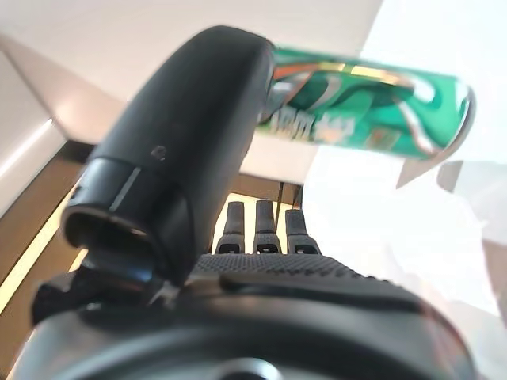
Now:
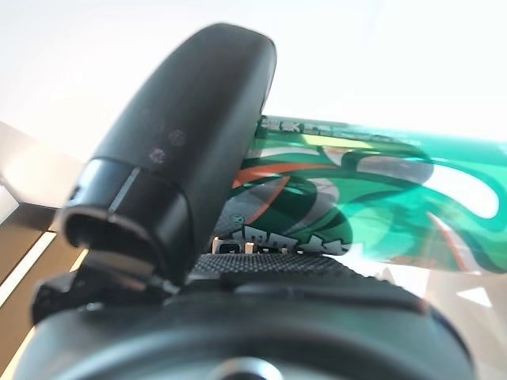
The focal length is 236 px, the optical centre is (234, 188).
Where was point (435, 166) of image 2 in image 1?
[404, 74]
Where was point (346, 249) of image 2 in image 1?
[345, 126]
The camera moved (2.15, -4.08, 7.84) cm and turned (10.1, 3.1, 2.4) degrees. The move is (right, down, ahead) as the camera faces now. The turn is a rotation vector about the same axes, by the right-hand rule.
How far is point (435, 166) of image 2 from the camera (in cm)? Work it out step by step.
Same point in image 1: (404, 74)
Lens distortion: small
Corrected for the turn = (404, 74) rotated by (-10.1, -3.1, -2.4) degrees = (372, 119)
Parallax in x = 372 - 435 = -63 px
Pixels from centre = 372 - 234 = 138 px
Depth = (focal length × move right - pixels from centre × move ahead) / parallax = (236 × 2.15 - 138 × 7.84) / (-63) = (507.4 - 1081.92) / (-63) = -574.52 / (-63) = 9.1 cm
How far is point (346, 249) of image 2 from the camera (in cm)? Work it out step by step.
Same point in image 1: (345, 126)
Lens distortion: small
Corrected for the turn = (345, 126) rotated by (-10.1, -3.1, -2.4) degrees = (325, 166)
Parallax in y = 166 - 249 = -83 px
Pixels from centre = 166 - 188 = -22 px
Depth = (focal length × move down - pixels from centre × move ahead) / parallax = (236 × (-4.08) - (-22) × 7.84) / (-83) = (-962.88 - (-172.48)) / (-83) = -790.4 / (-83) = 9.5 cm
